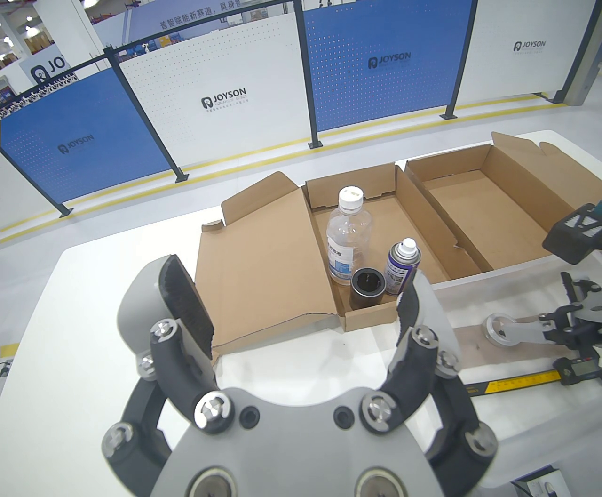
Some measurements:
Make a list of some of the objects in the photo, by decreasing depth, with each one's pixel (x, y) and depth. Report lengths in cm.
- open cardboard box: [500, 200], 46.6 cm
- open cardboard box: [262, 273], 41.5 cm
- black cylindrical cup: [368, 284], 34.3 cm
- spray can: [404, 257], 30.9 cm
- clear plastic bottle: [349, 227], 29.8 cm

